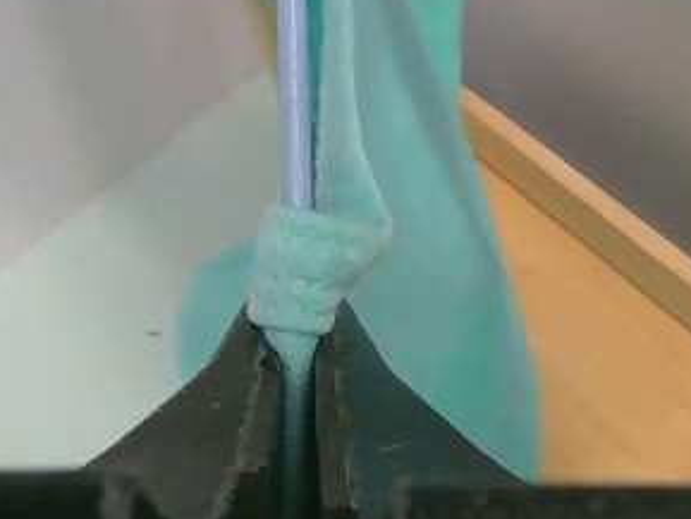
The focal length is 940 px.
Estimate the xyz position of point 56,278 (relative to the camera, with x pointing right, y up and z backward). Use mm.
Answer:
(-224, -14, -716)

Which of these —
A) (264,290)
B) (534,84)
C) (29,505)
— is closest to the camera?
(29,505)

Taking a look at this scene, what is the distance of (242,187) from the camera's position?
0.732 metres

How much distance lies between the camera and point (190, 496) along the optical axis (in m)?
0.072

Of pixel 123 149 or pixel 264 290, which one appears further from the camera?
pixel 123 149

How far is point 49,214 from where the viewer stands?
0.724 meters

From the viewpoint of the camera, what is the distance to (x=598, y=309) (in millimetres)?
635

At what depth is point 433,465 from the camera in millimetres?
82

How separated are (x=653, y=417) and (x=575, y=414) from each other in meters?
0.048

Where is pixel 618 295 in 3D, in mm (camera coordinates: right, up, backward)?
(182, -23, -638)

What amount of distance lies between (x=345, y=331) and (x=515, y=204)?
575 millimetres

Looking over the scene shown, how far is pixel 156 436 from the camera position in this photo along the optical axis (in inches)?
3.47

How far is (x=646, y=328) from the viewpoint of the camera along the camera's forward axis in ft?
2.048

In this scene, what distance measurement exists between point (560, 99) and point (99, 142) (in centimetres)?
34.7

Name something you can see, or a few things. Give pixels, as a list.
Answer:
- t-shirt (422, 139)

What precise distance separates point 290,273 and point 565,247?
561mm

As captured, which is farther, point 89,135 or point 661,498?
point 89,135

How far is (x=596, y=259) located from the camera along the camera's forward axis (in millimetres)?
653
